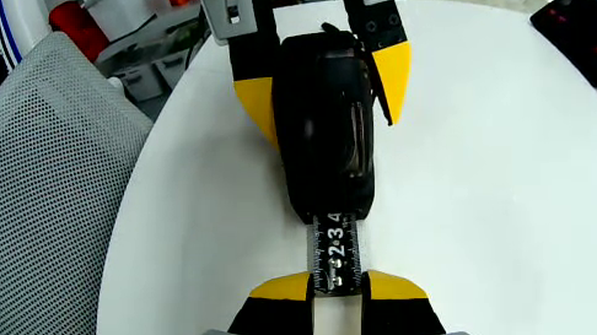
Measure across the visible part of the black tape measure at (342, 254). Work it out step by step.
Real size ≈ 2.3 cm
Opposite edges: (313, 254), (359, 254)
Apparent size = 359 − 313 = 46 px
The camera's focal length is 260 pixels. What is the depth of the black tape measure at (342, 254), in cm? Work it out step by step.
Depth = focal length × real size / apparent size = 260 × 2.3 / 46 = 13.0 cm
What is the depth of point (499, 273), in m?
0.117
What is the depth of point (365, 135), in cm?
11.2
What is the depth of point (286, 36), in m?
0.330
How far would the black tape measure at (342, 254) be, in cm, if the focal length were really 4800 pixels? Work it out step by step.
Depth = focal length × real size / apparent size = 4800 × 2.3 / 46 = 240.0 cm
